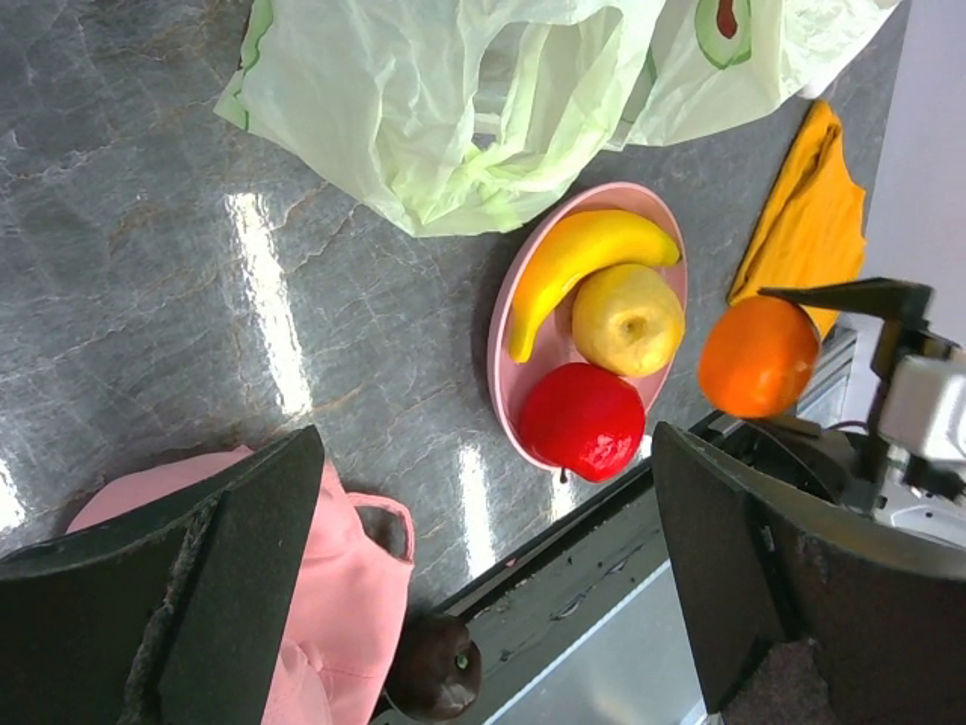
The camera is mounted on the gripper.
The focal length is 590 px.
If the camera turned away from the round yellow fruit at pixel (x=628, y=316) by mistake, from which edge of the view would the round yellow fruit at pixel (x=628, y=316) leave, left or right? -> Right
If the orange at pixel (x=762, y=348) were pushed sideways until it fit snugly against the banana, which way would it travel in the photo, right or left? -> Left
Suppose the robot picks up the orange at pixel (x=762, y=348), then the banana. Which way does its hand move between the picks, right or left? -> Left
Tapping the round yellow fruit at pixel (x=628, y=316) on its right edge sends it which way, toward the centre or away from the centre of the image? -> Toward the centre
